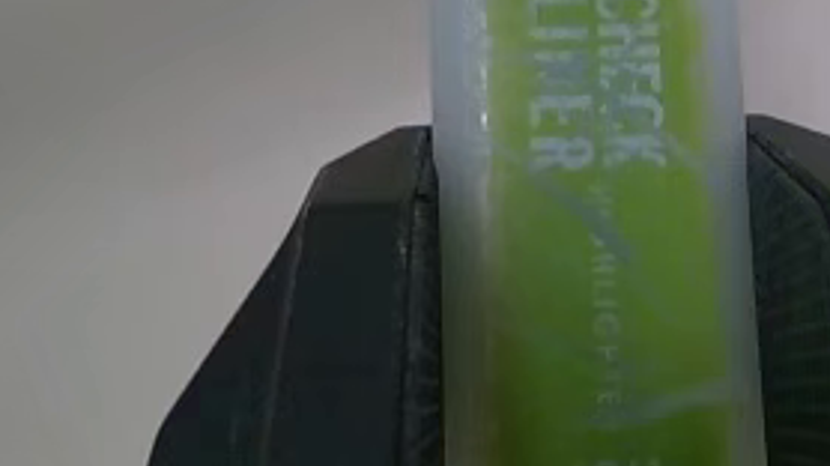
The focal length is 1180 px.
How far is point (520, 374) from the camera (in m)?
0.082
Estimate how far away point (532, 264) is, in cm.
8.2
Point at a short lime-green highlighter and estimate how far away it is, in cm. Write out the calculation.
Pixel: (580, 115)
Edge pixels: (435, 67), (736, 58)
Span in pixels = sqrt((736 - 435)^2 + (67 - 58)^2) = 301 px
Physical span ≈ 2.2 cm
Depth = focal length * physical span / span in pixels = 1180 * 2.2 / 301 = 8.6 cm
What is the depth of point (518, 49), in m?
0.085
